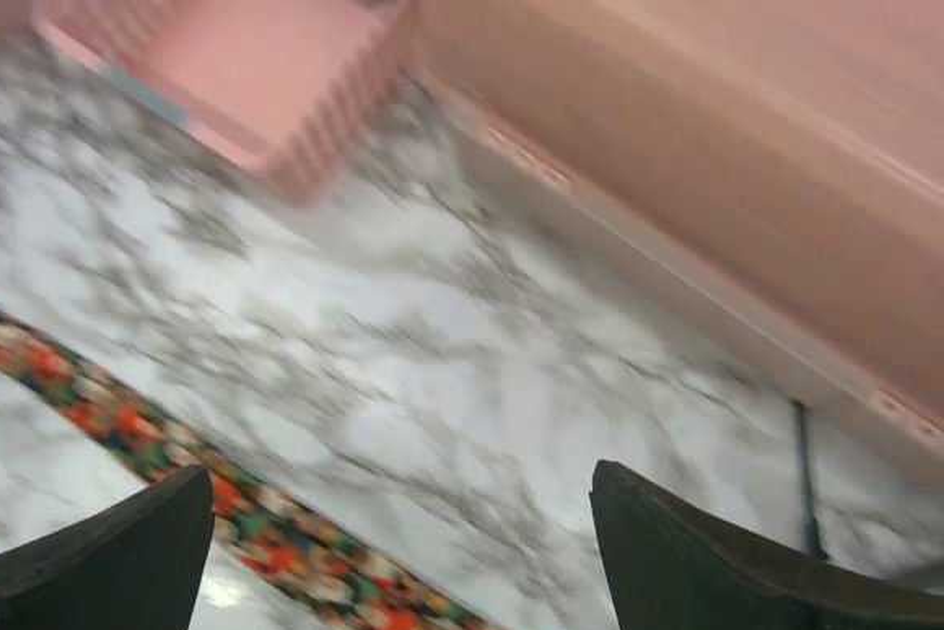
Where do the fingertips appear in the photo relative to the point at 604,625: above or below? Above.
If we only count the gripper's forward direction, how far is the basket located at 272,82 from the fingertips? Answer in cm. ~42.4 cm.
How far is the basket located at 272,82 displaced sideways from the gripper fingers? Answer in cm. 11.1 cm left.
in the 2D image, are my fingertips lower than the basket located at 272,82 Yes.
